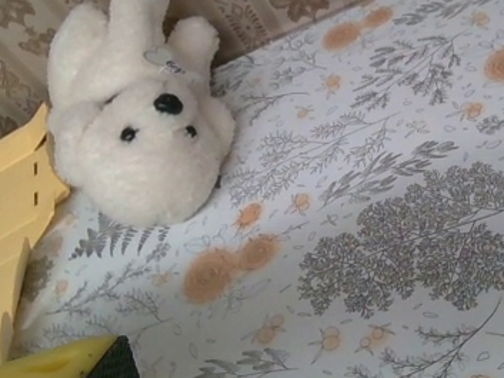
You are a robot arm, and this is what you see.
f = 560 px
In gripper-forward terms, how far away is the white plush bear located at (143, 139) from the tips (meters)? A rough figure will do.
0.31m
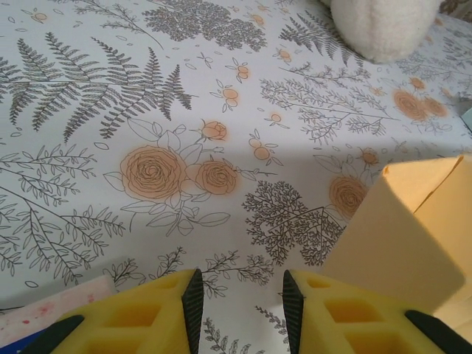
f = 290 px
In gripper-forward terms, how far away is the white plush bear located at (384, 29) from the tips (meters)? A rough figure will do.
0.26m
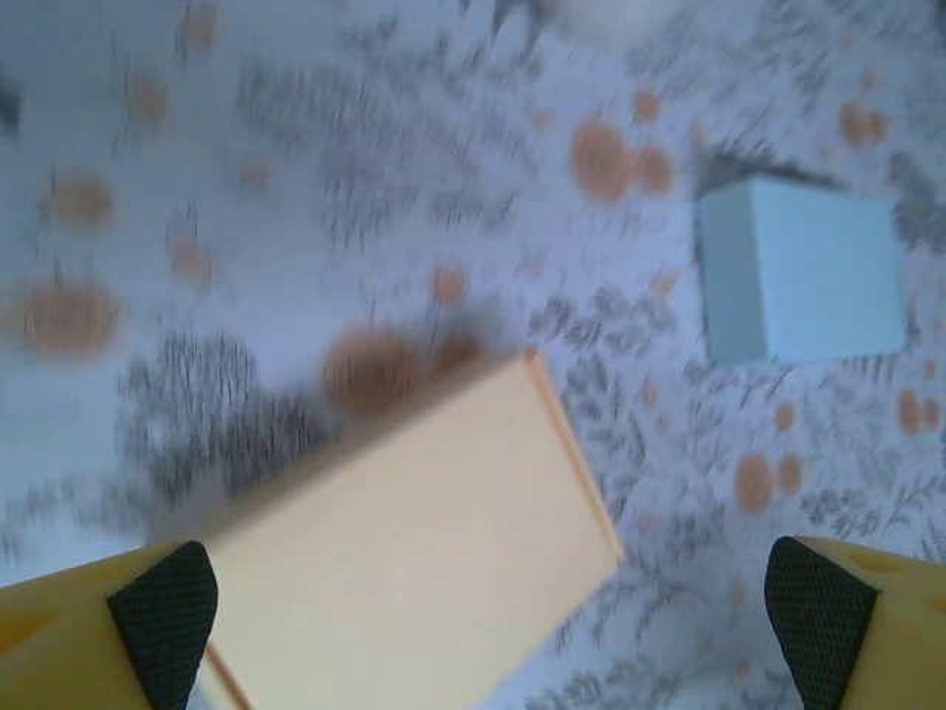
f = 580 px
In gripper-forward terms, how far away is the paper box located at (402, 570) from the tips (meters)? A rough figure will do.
0.07m
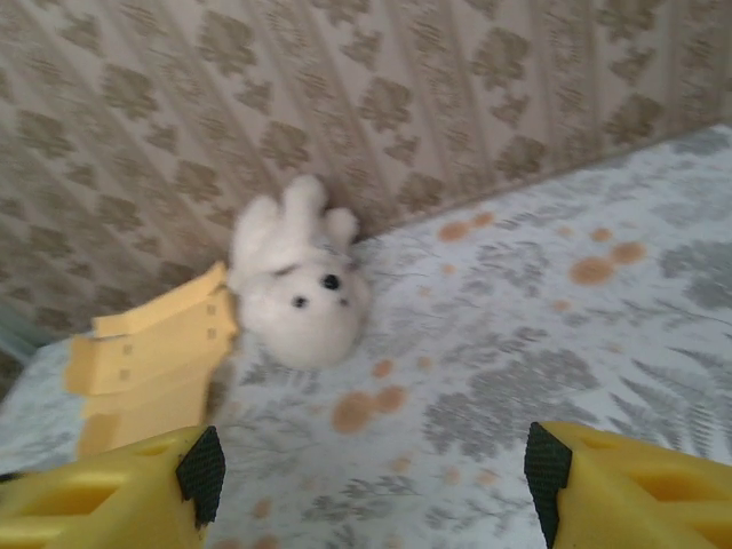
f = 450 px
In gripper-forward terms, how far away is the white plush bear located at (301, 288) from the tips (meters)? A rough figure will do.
0.34m
